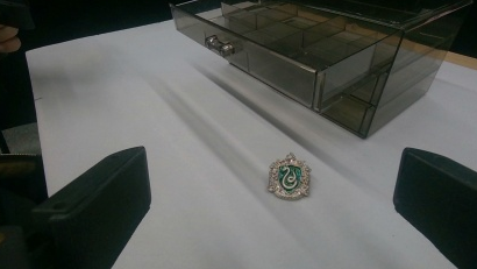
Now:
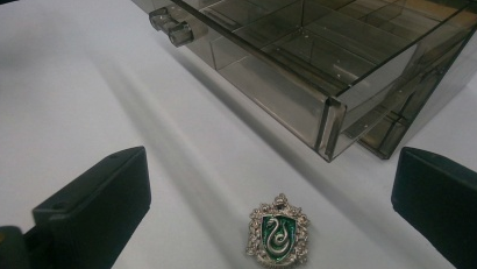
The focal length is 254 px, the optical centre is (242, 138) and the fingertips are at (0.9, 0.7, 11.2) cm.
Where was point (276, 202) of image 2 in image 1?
[287, 157]
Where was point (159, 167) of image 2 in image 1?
[202, 143]
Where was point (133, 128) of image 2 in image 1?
[180, 120]
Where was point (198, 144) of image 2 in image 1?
[229, 130]
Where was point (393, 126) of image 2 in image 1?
[366, 112]
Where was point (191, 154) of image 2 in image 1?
[224, 135]
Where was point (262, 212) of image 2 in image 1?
[278, 163]
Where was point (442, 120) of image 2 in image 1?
[407, 116]
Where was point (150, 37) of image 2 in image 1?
[186, 64]
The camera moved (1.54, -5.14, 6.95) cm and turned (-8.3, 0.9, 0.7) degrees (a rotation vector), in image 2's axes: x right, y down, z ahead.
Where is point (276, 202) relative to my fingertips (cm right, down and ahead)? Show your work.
Same point in image 1: (287, 157)
Lens distortion: small
Corrected for the turn = (287, 157) rotated by (8.3, -0.9, -0.7) degrees = (283, 120)
Disparity in y = 120 - 202 = -82 px
Pixels from centre = 120 - 138 = -18 px
Depth = (focal length · move down - pixels from centre · move ahead) / disparity = (254 · (-5.14) - (-18) · 6.95) / (-82) = (-1305.56 - (-125.1)) / (-82) = -1180.46 / (-82) = 14.4 cm
Right of the camera = (x - centre x) · depth / focal length = (276 - 242) · 14.4 / 254 = 1.9 cm
Down from the camera = (y - centre y) · depth / focal length = (202 - 138) · 14.4 / 254 = 3.6 cm
From the fingertips = (right, down, depth) - fingertips = (1.9, 3.6, 14.4) - (0.9, 0.7, 11.2) = (1.0, 2.9, 3.2) cm
Would the fingertips close on that exact spot? no
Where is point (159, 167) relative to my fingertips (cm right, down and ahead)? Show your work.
Same point in image 1: (202, 143)
Lens distortion: small
Corrected for the turn = (202, 143) rotated by (8.3, -0.9, -0.7) degrees = (197, 107)
Disparity in y = 107 - 167 = -60 px
Pixels from centre = 107 - 138 = -31 px
Depth = (focal length · move down - pixels from centre · move ahead) / disparity = (254 · (-5.14) - (-31) · 6.95) / (-60) = (-1305.56 - (-215.45)) / (-60) = -1090.11 / (-60) = 18.2 cm
Right of the camera = (x - centre x) · depth / focal length = (159 - 242) · 18.2 / 254 = -5.9 cm
Down from the camera = (y - centre y) · depth / focal length = (167 - 138) · 18.2 / 254 = 2.1 cm
From the fingertips = (right, down, depth) - fingertips = (-5.9, 2.1, 18.2) - (0.9, 0.7, 11.2) = (-6.8, 1.4, 7.0) cm
Would the fingertips close on that exact spot? no
